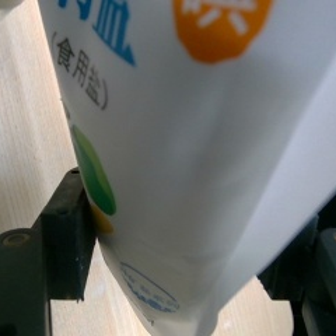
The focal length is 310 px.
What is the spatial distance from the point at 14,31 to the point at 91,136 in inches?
5.97

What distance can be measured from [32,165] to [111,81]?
0.426ft

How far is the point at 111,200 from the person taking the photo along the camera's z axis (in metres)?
0.068

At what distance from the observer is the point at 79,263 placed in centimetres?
7.2

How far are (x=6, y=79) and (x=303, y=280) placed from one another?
0.164 metres

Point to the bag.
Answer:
(206, 140)

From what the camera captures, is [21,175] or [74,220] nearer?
[74,220]

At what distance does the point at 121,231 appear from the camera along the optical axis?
7.2 centimetres

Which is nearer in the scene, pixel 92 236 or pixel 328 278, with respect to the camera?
pixel 328 278

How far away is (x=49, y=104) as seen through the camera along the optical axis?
0.594 feet

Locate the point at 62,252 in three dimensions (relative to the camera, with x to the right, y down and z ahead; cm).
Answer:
(-2.5, 2.0, 7.1)

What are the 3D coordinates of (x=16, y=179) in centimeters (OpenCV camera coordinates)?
(-7.9, 0.6, 15.1)

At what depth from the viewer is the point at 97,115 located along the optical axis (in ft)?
0.184

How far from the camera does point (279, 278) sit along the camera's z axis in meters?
0.081

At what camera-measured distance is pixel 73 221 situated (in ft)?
0.229

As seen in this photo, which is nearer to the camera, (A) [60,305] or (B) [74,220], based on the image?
(B) [74,220]

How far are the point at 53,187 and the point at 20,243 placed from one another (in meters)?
0.111

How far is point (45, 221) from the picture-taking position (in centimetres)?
6.9
